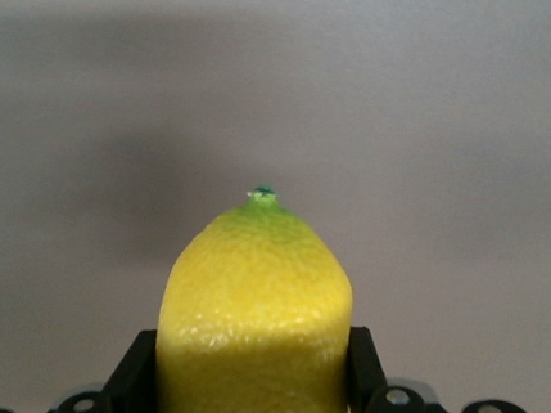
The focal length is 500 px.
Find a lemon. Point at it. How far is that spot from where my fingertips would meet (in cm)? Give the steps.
Where the fingertips would meet: at (254, 348), depth ≈ 16.4 cm
Lemon: at (256, 306), depth ≈ 12.3 cm
Ahead = object depth − fingertip depth = 12.3 − 16.4 = -4.1 cm
Right of the fingertips ≈ 0.3 cm
Down from the fingertips ≈ -2.5 cm
Distance = √(ahead² + right² + down²) = √((-4.1)² + 0.3² + (-2.5)²) = 4.8 cm
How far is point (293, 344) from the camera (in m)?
0.122
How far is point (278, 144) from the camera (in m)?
0.311
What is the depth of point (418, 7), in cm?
28.8
